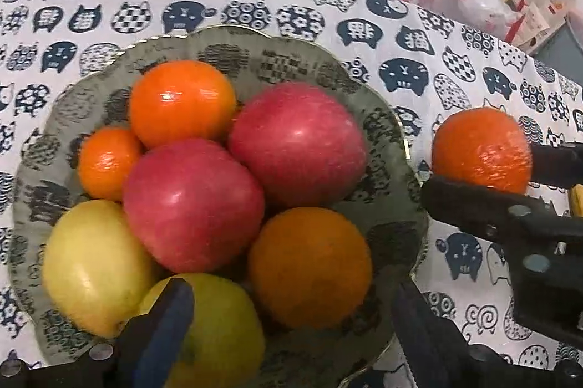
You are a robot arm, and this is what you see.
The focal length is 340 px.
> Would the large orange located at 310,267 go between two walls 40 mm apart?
nope
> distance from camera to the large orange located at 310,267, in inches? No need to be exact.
That's 6 in.
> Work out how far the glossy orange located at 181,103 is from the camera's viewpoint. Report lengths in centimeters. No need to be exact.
Somewhere near 18 cm.
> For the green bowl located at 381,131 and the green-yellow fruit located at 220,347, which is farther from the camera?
The green bowl, it's more distant.
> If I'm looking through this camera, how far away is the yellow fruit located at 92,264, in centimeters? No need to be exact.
Somewhere near 14 cm.
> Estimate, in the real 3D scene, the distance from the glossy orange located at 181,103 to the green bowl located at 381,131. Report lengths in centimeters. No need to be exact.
That's roughly 11 cm.
